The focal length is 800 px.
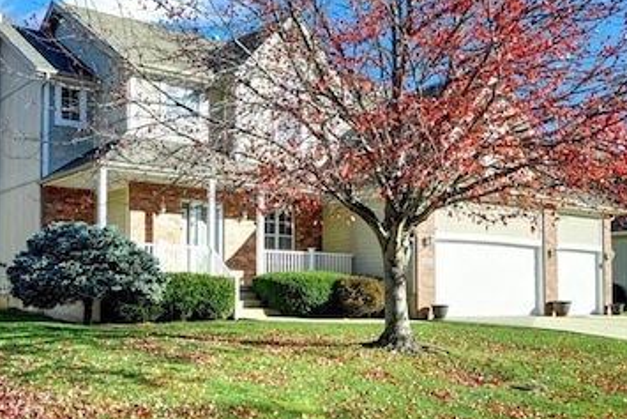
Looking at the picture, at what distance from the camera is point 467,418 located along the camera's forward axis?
8.23 m

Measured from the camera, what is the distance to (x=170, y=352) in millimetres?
10667

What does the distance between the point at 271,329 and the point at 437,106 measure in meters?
5.87

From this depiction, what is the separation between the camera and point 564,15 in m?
10.4

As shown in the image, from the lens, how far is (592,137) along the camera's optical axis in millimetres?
10275

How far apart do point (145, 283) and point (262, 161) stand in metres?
5.01

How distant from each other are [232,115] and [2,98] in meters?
11.3

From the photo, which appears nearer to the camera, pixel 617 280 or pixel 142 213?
pixel 142 213

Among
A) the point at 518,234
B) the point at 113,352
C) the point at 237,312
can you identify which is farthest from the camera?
the point at 518,234

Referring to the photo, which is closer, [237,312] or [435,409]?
[435,409]

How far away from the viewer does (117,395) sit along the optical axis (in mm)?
7868

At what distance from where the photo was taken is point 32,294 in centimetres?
1502

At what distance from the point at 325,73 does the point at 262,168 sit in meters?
1.60

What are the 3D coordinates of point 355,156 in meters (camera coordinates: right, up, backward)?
(0.57, 0.72, -11.06)

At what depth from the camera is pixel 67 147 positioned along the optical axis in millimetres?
18753

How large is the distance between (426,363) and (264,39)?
16.9ft

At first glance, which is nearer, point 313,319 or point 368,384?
point 368,384

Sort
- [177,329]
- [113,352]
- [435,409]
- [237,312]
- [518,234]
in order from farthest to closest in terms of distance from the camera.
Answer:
1. [518,234]
2. [237,312]
3. [177,329]
4. [113,352]
5. [435,409]

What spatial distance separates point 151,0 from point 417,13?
147 inches

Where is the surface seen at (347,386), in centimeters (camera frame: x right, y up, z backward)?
(38, -203, -926)

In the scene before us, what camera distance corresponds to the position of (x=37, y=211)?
18638 mm

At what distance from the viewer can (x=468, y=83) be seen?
10.3 m

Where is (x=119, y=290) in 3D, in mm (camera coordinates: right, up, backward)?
(-3727, -1557, -15110)
